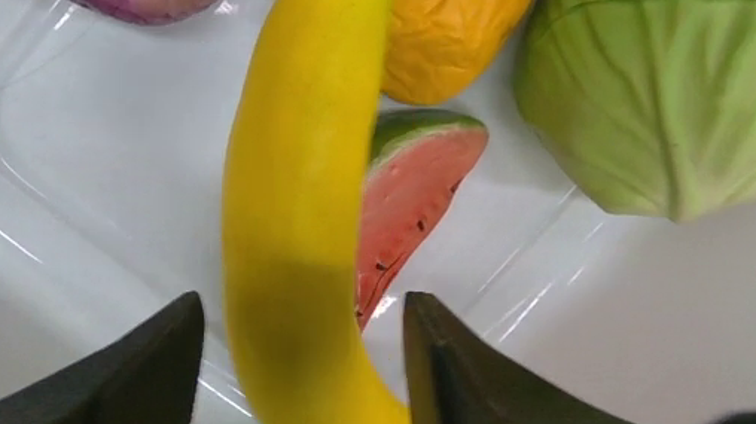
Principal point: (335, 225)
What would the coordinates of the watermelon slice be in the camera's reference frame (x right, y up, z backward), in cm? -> (3.2, 3.0, -22.2)
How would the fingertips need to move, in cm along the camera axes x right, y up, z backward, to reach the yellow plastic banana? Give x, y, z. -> (0.6, -2.9, -1.4)
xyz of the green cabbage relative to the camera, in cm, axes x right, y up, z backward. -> (9.7, 5.3, -17.1)
